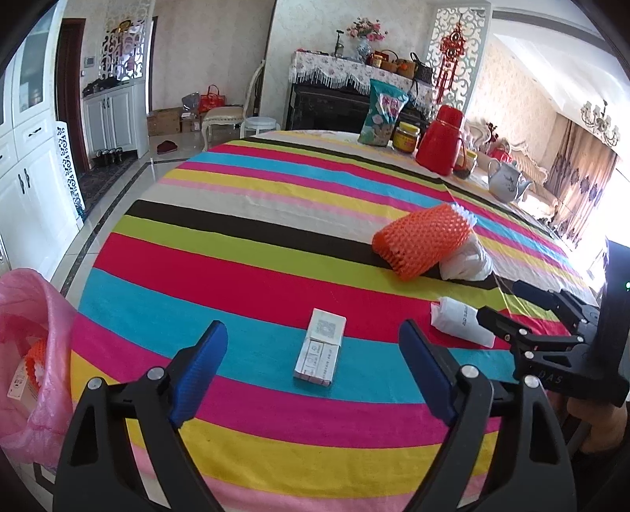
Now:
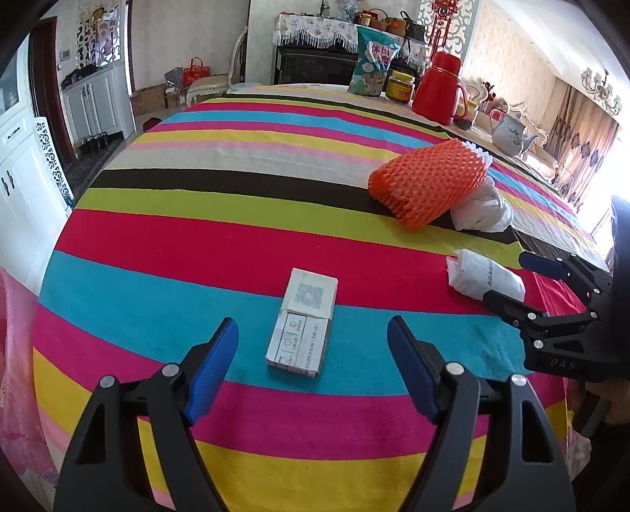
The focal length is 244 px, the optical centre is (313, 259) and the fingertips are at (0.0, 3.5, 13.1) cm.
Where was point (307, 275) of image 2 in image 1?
[324, 314]
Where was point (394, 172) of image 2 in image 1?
[393, 234]
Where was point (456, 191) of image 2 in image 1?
[443, 249]
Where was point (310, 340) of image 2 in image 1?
[326, 359]
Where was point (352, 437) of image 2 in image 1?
[354, 431]
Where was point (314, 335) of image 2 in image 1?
[329, 356]
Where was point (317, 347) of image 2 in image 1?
[330, 364]
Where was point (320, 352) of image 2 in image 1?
[333, 368]
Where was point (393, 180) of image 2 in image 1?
[392, 241]
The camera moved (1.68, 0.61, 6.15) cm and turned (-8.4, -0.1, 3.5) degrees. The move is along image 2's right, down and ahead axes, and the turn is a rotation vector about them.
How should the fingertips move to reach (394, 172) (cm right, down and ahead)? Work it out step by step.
Same point in image 1: (393, 234)
Lens distortion: too large to triangulate
Depth ~ 22.0 cm
Right of the camera ~ 8.0 cm
Down from the camera ~ -8.5 cm
From the fingertips = (right, down, depth) - fingertips = (8.0, -8.5, 22.0) - (0.0, 3.5, 13.1) = (8.0, -12.0, 8.9) cm
Between the fingers? no
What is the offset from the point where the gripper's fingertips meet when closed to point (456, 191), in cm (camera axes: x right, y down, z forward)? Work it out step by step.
Same point in image 1: (443, 249)
Lens distortion: too large to triangulate
Depth ~ 20.9 cm
Right of the camera ~ 14.5 cm
Down from the camera ~ -6.9 cm
From the fingertips = (right, down, depth) - fingertips = (14.5, -6.9, 20.9) - (0.0, 3.5, 13.1) = (14.5, -10.4, 7.8) cm
Between the fingers? no
